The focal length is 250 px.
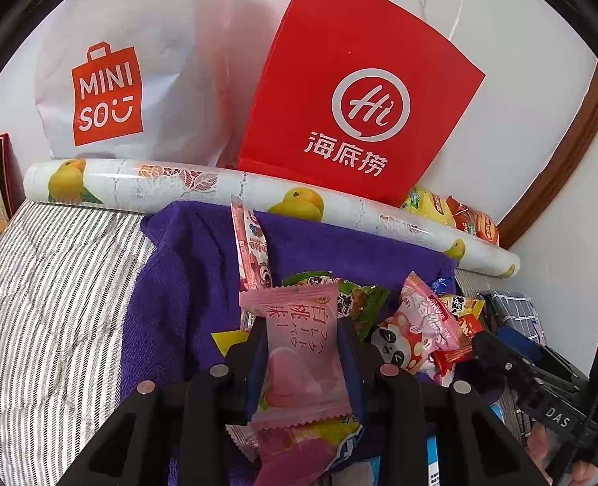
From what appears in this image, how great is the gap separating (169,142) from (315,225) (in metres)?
0.168

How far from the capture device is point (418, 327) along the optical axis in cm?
16.8

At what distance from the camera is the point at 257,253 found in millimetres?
185

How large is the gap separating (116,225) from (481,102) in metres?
0.570

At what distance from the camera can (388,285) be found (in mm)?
264

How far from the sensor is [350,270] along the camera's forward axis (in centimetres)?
25.9

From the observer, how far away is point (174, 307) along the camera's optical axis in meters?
0.142

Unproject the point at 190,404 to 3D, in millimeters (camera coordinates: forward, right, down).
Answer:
(56, -32, 46)

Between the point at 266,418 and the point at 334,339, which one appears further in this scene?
the point at 334,339

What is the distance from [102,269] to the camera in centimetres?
16.5

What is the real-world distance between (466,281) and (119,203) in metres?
0.504

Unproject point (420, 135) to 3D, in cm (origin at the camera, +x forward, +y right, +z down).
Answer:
(24.1, 13.8, -12.6)

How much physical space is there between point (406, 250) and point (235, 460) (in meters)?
0.274

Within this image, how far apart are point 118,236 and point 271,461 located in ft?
0.743

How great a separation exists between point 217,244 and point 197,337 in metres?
0.084

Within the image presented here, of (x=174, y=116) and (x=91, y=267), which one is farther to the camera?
(x=174, y=116)

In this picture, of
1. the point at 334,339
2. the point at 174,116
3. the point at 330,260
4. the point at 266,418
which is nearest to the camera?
the point at 266,418

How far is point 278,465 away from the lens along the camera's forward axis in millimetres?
71

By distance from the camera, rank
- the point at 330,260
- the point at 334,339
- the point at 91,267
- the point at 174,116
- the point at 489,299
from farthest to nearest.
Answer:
the point at 489,299
the point at 330,260
the point at 174,116
the point at 91,267
the point at 334,339

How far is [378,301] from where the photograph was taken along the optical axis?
0.163m

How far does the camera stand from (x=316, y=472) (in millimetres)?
71

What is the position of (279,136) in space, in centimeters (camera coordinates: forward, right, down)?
(24.3, -2.1, -11.2)

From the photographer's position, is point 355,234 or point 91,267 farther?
point 355,234
